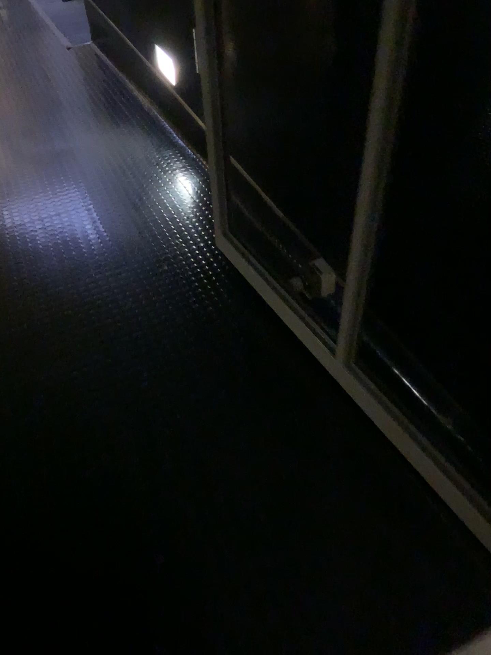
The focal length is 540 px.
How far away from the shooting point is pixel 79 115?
3.10 metres

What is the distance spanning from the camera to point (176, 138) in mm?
2730

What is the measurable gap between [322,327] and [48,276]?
1.05 metres

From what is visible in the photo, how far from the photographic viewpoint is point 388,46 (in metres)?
0.85

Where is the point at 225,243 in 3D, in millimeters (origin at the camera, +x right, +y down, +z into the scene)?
(-63, -253, 1771)

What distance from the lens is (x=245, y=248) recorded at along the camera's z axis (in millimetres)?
1727

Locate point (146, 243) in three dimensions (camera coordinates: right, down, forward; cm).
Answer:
(-38, -30, 207)

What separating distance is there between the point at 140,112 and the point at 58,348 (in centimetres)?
186

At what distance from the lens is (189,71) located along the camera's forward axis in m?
2.66

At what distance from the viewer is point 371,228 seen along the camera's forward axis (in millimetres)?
1081

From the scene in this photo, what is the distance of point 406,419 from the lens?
1274mm

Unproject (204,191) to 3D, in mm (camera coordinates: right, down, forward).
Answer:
(-167, -541, 2281)

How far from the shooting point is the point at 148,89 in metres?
2.99

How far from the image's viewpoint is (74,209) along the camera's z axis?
7.56ft
